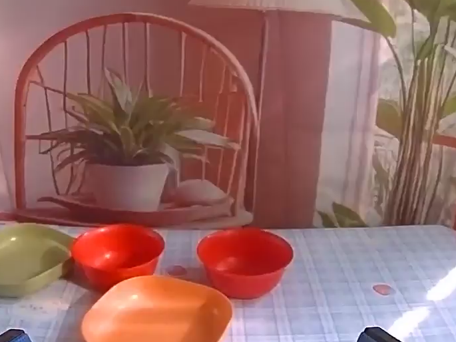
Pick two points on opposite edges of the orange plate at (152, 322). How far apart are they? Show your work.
Actual size ≈ 14.3 cm
Edges: (91, 307), (220, 340)
Apparent size = √((220 − 91)² + (340 − 307)²) = 133 px
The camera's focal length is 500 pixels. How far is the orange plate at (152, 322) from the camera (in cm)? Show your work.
Distance from the camera = focal length × actual size ÷ apparent size = 500 × 14.3 ÷ 133 = 53.8 cm
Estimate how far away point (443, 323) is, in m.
0.53
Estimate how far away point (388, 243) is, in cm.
70.9
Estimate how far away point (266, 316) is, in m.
0.56
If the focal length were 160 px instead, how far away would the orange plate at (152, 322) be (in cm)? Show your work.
Distance from the camera = focal length × actual size ÷ apparent size = 160 × 14.3 ÷ 133 = 17.2 cm
